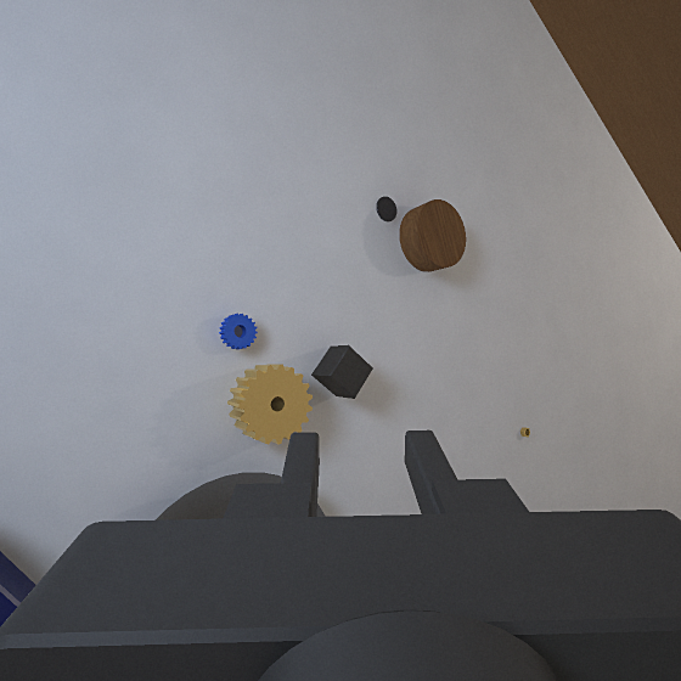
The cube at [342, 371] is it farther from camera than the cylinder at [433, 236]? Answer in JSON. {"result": false}
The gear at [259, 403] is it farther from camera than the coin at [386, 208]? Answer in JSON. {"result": false}
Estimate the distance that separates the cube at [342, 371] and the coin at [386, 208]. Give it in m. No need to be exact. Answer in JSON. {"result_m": 0.15}
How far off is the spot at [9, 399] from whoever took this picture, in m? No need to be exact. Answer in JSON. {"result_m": 0.22}
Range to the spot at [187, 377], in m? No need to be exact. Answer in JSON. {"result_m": 0.27}
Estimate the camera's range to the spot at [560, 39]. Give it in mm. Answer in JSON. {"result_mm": 2149}
